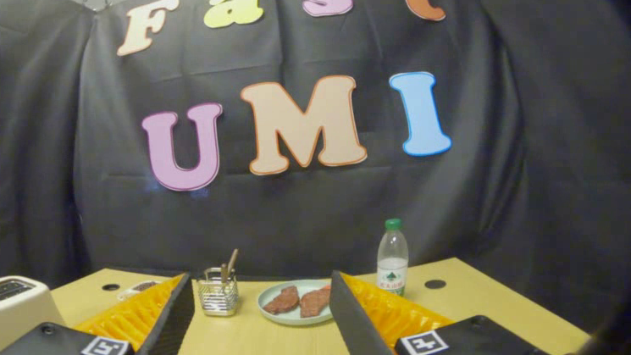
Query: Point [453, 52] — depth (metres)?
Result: 0.912 metres
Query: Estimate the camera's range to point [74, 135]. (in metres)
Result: 0.806 metres
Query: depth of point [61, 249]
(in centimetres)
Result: 69.1 centimetres
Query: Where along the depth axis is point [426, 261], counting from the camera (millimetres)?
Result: 851 millimetres
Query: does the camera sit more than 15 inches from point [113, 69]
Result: Yes
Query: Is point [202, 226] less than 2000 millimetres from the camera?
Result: Yes
